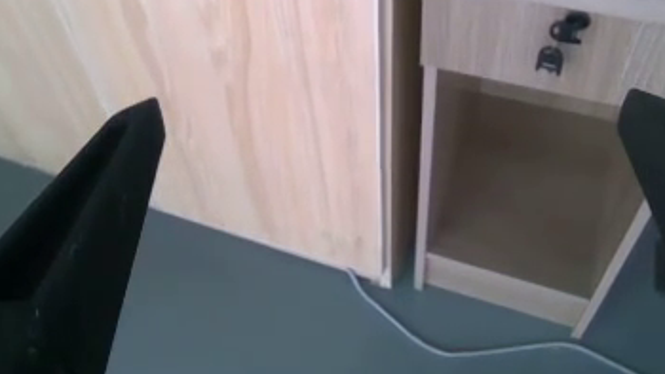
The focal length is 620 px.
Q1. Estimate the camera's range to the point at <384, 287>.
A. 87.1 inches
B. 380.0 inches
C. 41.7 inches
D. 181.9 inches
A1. C. 41.7 inches

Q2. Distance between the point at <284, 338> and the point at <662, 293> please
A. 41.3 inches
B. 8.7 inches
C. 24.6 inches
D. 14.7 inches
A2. C. 24.6 inches

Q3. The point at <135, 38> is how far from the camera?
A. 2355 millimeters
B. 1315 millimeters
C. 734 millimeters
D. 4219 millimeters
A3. C. 734 millimeters

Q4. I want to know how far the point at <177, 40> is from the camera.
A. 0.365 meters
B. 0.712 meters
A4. B. 0.712 meters

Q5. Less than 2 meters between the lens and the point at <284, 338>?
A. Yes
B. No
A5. A. Yes

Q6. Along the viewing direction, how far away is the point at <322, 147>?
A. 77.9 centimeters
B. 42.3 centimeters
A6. A. 77.9 centimeters

